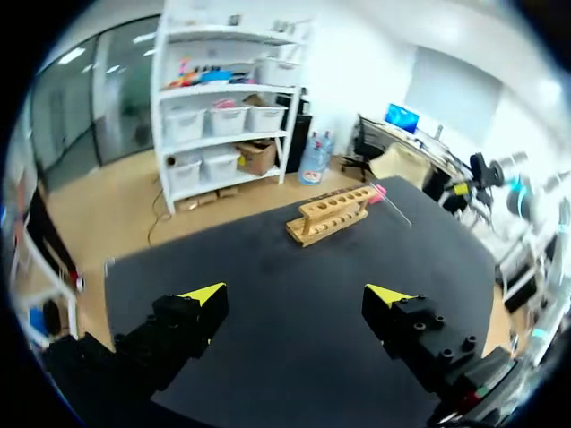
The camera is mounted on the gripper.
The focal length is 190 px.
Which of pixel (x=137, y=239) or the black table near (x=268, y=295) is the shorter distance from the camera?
Pretty sure it's the black table near (x=268, y=295).
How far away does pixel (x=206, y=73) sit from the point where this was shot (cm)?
Maybe 99.9 centimeters.
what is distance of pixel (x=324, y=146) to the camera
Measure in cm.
Its depth is about 227.8 centimeters.
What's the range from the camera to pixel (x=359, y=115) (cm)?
Maybe 198.1 centimeters.
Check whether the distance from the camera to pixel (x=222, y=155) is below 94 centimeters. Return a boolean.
False
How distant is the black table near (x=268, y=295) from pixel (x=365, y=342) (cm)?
They're about 18.8 centimeters apart.
